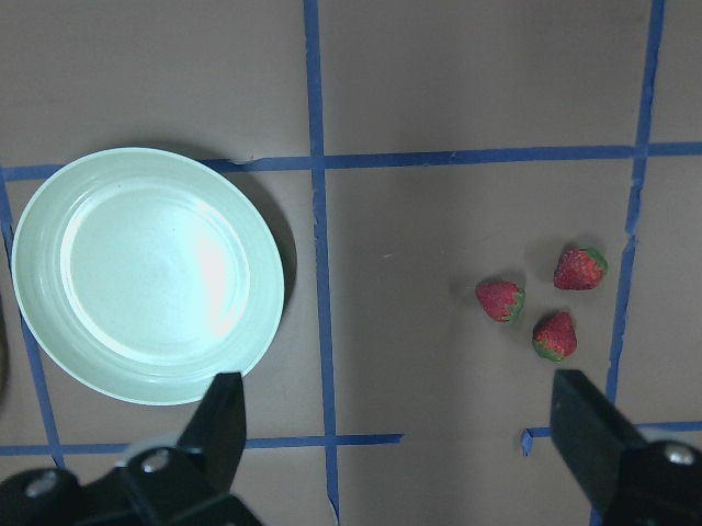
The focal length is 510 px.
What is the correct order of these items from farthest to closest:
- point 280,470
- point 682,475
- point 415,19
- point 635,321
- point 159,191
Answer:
point 280,470 > point 635,321 > point 159,191 > point 415,19 > point 682,475

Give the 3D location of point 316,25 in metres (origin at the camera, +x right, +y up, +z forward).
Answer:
(-0.030, 0.161, 0.351)

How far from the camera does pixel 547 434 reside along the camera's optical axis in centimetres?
44.5

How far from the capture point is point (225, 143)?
0.372 metres

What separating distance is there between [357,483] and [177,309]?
22.0cm

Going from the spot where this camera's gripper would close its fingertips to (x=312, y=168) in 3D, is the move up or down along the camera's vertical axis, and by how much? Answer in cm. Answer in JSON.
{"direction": "up", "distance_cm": 10.7}

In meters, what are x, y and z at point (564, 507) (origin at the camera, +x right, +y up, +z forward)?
(0.187, -0.226, 0.467)

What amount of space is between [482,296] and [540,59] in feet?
0.577

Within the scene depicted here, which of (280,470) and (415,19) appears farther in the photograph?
(280,470)

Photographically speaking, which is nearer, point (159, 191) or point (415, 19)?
point (415, 19)

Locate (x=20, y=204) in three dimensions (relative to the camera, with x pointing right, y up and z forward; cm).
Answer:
(-25.5, 4.3, 38.4)

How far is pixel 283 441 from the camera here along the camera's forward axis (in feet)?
1.454

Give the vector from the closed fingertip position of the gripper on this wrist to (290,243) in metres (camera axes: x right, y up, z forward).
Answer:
(-0.065, 0.052, 0.235)

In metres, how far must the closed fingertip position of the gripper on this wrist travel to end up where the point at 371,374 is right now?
0.273

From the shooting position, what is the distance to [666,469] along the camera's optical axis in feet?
0.315

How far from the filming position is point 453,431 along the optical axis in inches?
17.44

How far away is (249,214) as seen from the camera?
0.370 metres

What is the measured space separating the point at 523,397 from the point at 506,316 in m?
0.096

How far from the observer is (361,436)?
0.443m

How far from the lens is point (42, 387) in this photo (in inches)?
16.80

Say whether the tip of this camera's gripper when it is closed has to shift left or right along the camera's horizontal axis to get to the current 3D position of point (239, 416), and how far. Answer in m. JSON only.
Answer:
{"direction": "left", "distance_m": 0.044}

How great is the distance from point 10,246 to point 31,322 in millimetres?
63

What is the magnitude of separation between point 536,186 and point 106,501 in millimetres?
355

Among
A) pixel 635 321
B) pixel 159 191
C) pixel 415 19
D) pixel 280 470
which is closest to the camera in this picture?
pixel 415 19

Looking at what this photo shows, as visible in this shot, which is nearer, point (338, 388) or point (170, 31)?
point (170, 31)

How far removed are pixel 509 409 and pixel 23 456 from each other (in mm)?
424

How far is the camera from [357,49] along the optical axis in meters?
0.356
